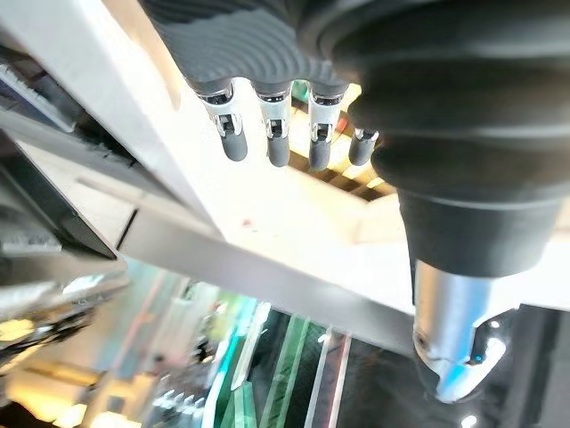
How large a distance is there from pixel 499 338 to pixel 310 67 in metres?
0.10

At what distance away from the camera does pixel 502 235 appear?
62 mm

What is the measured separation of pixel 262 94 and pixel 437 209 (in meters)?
0.11

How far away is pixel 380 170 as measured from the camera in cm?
7.2

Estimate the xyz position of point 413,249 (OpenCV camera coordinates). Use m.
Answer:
(0.035, 0.006, 0.081)

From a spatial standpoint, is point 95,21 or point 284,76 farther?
point 95,21

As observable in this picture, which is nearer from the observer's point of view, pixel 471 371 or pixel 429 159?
pixel 429 159

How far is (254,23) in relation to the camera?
0.07 m

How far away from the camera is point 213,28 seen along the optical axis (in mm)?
74

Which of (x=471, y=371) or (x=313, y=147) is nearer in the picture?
(x=471, y=371)

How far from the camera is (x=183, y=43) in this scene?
0.267ft

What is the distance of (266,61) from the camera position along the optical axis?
88mm

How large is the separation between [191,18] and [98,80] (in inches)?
5.96

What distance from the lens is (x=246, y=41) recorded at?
7.8cm

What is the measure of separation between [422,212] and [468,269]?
0.02 m

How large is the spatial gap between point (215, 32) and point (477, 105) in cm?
6.7

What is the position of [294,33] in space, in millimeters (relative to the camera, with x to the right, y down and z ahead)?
(1, -49, 71)

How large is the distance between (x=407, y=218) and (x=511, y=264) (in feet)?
0.08

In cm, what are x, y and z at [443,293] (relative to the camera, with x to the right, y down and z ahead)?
(4.2, 1.8, 7.7)

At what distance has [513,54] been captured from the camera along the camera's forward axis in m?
0.04

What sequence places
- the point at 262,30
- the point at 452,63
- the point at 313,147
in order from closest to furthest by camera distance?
the point at 452,63 < the point at 262,30 < the point at 313,147

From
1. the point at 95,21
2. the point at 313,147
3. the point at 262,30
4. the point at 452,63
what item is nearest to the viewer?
the point at 452,63

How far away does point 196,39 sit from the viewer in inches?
3.13
